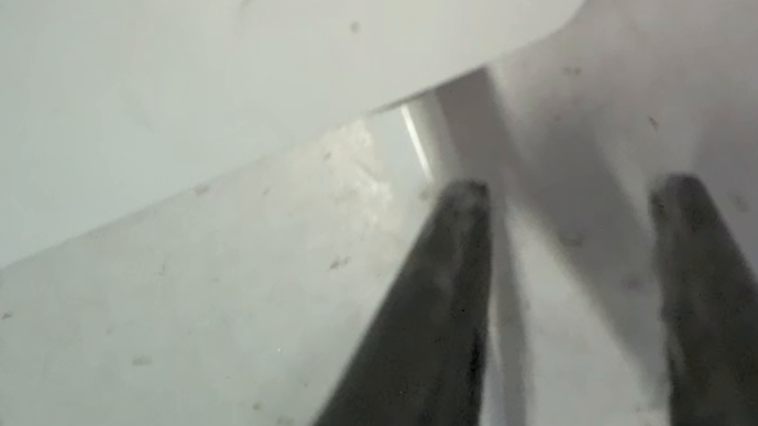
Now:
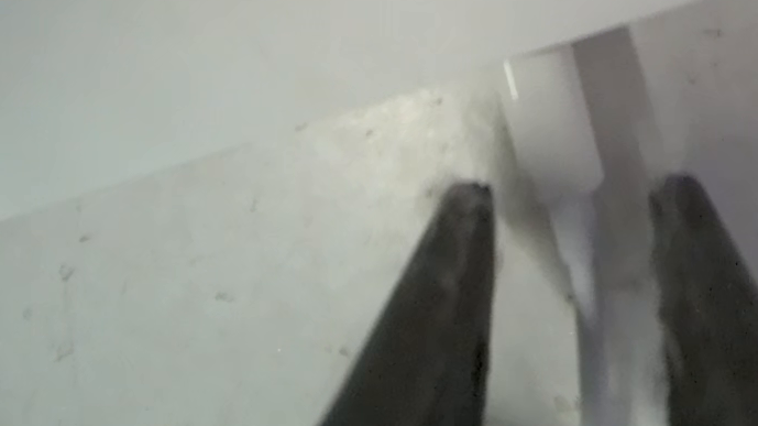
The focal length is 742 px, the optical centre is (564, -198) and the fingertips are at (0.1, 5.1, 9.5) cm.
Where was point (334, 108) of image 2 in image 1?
[225, 169]
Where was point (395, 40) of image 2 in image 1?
[271, 101]
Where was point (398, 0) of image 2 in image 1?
[270, 64]
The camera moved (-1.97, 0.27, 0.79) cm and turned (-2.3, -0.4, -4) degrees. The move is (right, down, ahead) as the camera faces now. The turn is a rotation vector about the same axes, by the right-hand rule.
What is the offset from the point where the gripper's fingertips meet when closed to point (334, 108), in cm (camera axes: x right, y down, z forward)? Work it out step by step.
Match in image 1: (225, 169)
Lens distortion: small
With the camera's turn undone = (225, 169) rotated by (2.3, 0.4, 4) degrees = (214, 108)
Parallax in x = 214 - 334 = -120 px
Pixels from centre = 214 - 564 = -350 px
Depth = (focal length * move right - pixels from centre * move ahead) / parallax = (742 * (-1.97) - (-350) * 0.79) / (-120) = (-1461.74 - (-276.5)) / (-120) = -1185.24 / (-120) = 9.9 cm
Right of the camera: about -3.0 cm
Down from the camera: about 3.8 cm
From the fingertips = (right, down, depth) - fingertips = (-3.0, 3.8, 9.9) - (0.1, 5.1, 9.5) = (-3.1, -1.3, 0.4) cm
Between the fingers? maybe
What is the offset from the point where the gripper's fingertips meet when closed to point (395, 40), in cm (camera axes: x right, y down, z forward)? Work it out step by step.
Match in image 1: (271, 101)
Lens distortion: small
With the camera's turn undone = (271, 101) rotated by (2.3, 0.4, 4) degrees = (262, 46)
Parallax in x = 262 - 395 = -133 px
Pixels from centre = 262 - 564 = -302 px
Depth = (focal length * move right - pixels from centre * move ahead) / parallax = (742 * (-1.97) - (-302) * 0.79) / (-133) = (-1461.74 - (-238.58)) / (-133) = -1223.16 / (-133) = 9.2 cm
Right of the camera: about -2.1 cm
Down from the camera: about 2.7 cm
From the fingertips = (right, down, depth) - fingertips = (-2.1, 2.7, 9.2) - (0.1, 5.1, 9.5) = (-2.2, -2.4, -0.3) cm
Between the fingers? no
